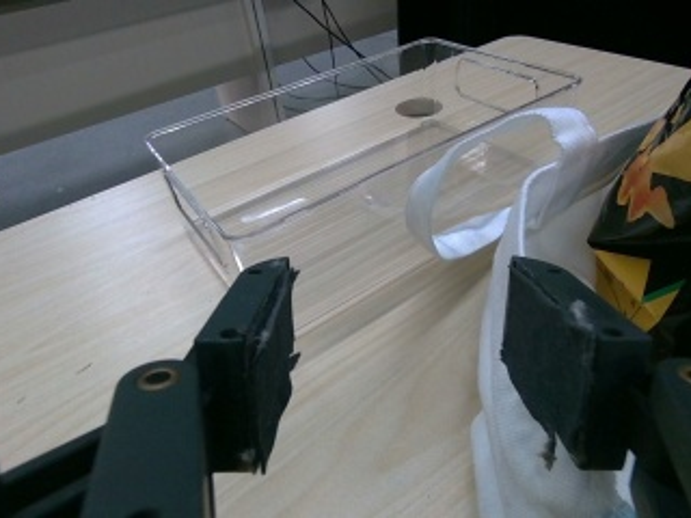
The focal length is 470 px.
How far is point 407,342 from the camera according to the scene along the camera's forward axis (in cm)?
25.9

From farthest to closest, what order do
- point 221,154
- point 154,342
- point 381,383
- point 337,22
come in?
point 337,22
point 221,154
point 154,342
point 381,383

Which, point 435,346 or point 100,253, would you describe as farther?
point 100,253

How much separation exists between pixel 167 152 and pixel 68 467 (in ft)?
0.99

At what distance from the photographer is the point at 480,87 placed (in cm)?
37.9

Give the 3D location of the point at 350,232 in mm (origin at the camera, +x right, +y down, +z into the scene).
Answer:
(4, -20, 340)

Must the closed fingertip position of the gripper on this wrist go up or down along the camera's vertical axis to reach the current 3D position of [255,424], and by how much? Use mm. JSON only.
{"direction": "down", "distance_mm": 18}

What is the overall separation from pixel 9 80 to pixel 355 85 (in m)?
1.27

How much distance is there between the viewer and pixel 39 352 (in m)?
0.29

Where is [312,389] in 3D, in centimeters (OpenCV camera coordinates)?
(-1.7, 6.8, 24.4)

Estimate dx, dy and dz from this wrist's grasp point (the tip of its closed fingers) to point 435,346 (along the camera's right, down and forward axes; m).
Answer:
(0.035, 0.040, 0.141)

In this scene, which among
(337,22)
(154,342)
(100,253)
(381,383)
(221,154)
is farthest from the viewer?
(337,22)

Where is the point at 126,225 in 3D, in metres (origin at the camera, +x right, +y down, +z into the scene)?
(-0.178, -0.027, 0.386)

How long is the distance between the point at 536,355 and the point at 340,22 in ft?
5.69

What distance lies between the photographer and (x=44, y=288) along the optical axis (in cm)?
33.8

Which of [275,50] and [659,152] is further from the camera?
[275,50]

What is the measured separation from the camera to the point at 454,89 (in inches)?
15.91

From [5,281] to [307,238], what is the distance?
0.23 meters

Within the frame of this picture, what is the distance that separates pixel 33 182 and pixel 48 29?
0.91m

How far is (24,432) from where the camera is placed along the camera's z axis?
0.25 m

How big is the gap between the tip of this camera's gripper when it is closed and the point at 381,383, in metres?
0.14

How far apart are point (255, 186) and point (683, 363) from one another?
1.217 ft

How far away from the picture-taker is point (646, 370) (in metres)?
0.07

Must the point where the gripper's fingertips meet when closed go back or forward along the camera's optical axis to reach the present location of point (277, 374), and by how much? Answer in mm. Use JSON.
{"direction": "back", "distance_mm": 28}

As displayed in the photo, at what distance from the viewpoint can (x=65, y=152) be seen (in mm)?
2140

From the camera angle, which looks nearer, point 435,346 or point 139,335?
point 435,346

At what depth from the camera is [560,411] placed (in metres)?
0.08
